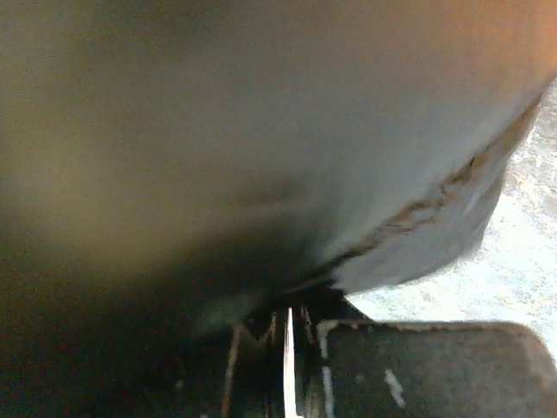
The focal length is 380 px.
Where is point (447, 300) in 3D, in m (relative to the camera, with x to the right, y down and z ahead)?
(0.093, 0.050, 0.202)

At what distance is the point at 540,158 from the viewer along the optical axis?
19.2 cm

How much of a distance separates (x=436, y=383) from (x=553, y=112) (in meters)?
0.219

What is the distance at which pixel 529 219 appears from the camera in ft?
0.633

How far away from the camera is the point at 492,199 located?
19.7cm

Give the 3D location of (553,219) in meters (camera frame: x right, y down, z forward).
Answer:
(0.145, 0.005, 0.190)

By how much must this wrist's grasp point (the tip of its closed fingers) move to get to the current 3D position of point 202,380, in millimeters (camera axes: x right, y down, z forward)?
(-11, -3, -118)

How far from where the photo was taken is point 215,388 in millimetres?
32

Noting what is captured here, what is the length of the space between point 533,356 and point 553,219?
201 millimetres

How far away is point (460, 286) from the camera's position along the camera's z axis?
20.0 cm

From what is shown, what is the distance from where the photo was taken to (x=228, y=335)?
3.4cm

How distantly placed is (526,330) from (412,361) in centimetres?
1.2

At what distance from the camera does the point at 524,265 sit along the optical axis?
0.634 ft

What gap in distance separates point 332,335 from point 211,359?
0.011m

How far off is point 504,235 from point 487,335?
193 mm

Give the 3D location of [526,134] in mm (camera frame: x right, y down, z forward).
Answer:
(133, -40, 194)

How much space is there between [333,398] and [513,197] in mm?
205

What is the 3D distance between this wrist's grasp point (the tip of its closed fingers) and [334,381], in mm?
117

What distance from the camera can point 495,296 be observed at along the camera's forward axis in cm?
19.6

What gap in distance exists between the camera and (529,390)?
0.030 meters
